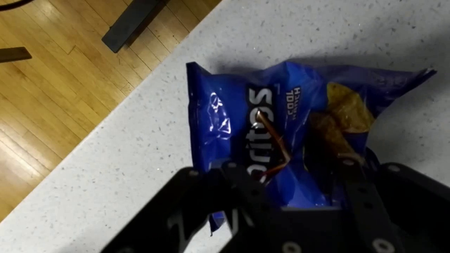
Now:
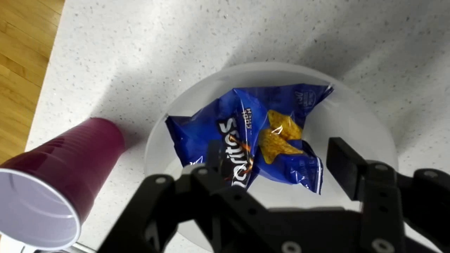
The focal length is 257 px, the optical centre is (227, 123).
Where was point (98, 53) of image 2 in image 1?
[67, 218]
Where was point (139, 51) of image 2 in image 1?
[108, 228]
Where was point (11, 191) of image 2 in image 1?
out of view
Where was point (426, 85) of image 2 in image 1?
out of view
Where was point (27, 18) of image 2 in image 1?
[10, 27]
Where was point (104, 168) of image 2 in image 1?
out of view
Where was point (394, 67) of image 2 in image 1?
out of view
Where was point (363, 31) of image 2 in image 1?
out of view
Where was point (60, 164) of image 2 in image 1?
out of view
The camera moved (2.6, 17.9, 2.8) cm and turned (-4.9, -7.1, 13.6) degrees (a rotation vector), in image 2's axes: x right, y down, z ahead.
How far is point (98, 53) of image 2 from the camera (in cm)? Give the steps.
Same point in image 1: (67, 218)
Lens distortion: small
Corrected for the turn = (67, 218) rotated by (4.9, 7.1, -13.6) degrees = (133, 217)
Parallax in y = 217 - 53 = 164 px
Pixels from centre = 217 - 123 = 94 px
Depth = (focal length × move down - pixels from centre × move ahead) / parallax = (257 × 17.9 - 94 × 2.8) / 164 = (4600.3 - 263.2) / 164 = 4337.1 / 164 = 26.4 cm
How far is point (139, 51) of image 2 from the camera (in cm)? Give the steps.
Same point in image 1: (108, 228)
Lens distortion: small
Corrected for the turn = (108, 228) rotated by (4.9, 7.1, -13.6) degrees = (171, 219)
Parallax in y = 219 - 51 = 168 px
Pixels from centre = 219 - 123 = 96 px
Depth = (focal length × move down - pixels from centre × move ahead) / parallax = (257 × 17.9 - 96 × 2.8) / 168 = (4600.3 - 268.8) / 168 = 4331.5 / 168 = 25.8 cm
